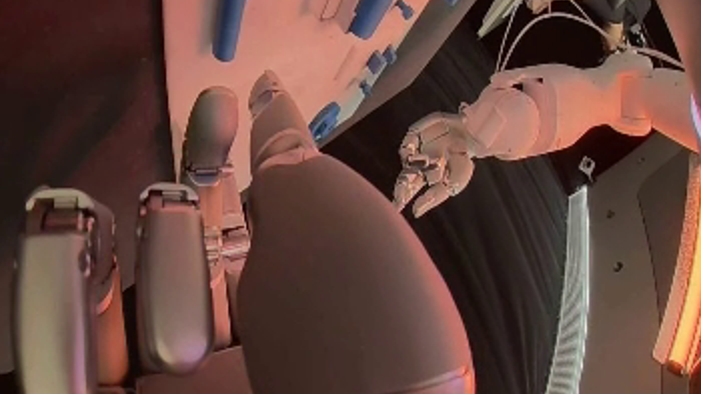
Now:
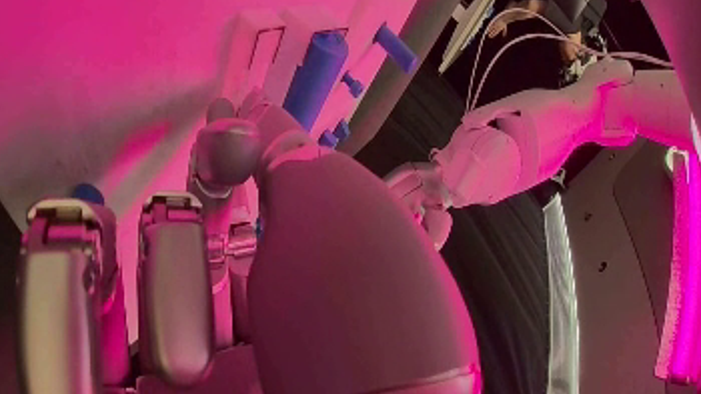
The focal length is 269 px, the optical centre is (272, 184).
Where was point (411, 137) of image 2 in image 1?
[444, 93]
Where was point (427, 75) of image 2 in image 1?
[466, 36]
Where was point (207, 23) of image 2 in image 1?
out of view
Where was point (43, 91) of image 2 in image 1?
out of view
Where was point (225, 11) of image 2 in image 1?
out of view
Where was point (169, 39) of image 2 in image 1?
out of view
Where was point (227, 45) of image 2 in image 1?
out of view
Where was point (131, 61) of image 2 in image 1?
out of view
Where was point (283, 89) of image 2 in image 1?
out of view
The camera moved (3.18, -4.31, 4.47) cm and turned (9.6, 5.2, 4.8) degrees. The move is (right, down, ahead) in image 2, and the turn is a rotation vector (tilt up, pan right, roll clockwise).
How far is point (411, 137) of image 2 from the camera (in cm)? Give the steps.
Same point in image 1: (444, 93)
Lens distortion: too large to triangulate
Depth ≈ 153.7 cm
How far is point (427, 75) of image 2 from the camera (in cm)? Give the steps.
Same point in image 1: (466, 36)
Lens distortion: too large to triangulate
Depth ≈ 195.6 cm
